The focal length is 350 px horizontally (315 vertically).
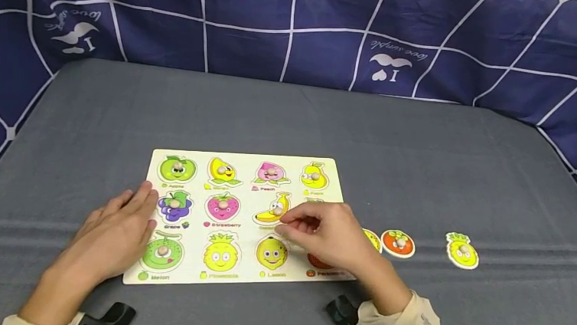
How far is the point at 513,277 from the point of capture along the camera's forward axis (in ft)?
1.75

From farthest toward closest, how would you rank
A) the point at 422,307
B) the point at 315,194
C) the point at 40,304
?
the point at 315,194
the point at 422,307
the point at 40,304

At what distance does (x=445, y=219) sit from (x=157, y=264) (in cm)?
44.7

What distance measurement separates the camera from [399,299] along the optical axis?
1.261 ft

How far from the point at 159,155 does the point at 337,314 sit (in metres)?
0.36

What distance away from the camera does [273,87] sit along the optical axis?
71.4 centimetres

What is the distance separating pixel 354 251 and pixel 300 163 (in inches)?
9.04

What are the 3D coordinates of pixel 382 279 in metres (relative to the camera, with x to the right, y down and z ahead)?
(0.104, 0.142, 0.391)

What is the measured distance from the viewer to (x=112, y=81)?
0.64m

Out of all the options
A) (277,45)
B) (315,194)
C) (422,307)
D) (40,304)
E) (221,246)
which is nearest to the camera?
(40,304)

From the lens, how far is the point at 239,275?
0.46 meters

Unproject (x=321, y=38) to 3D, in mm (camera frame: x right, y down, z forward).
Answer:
(62, -262, 658)

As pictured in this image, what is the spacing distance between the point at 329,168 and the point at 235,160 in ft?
0.52

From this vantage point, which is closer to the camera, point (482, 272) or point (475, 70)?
point (482, 272)

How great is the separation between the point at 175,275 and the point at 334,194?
26.2 cm

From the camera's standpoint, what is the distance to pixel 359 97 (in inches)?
29.52

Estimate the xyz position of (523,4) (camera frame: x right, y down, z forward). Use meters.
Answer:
(0.385, -0.287, 0.557)

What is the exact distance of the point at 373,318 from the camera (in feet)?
1.30

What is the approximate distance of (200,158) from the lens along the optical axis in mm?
561

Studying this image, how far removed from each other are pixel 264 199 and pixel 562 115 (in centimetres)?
67.0

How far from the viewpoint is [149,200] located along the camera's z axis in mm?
485

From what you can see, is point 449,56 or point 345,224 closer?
point 345,224

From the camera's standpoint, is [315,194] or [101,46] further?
[101,46]
